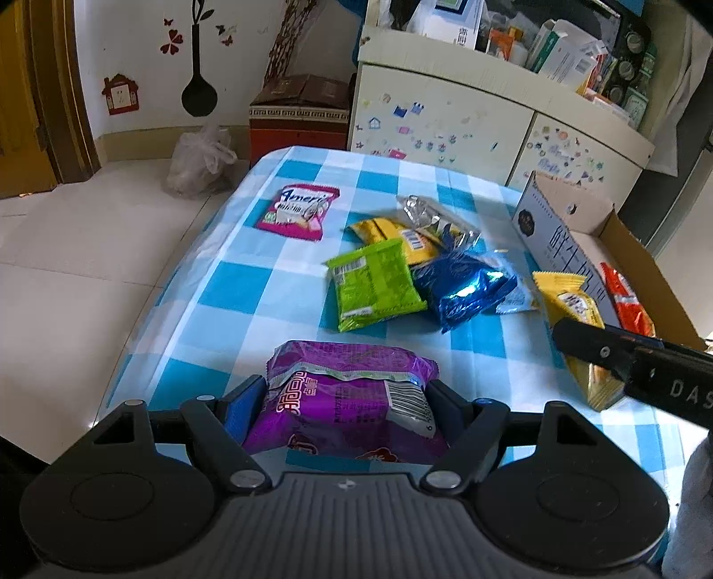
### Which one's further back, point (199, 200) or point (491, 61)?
point (199, 200)

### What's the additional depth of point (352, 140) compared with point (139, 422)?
38.8 cm

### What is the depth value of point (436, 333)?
27.2 cm

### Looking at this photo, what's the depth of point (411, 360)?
14.4 cm

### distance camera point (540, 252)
34.3 cm

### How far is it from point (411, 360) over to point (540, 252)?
29.7 cm

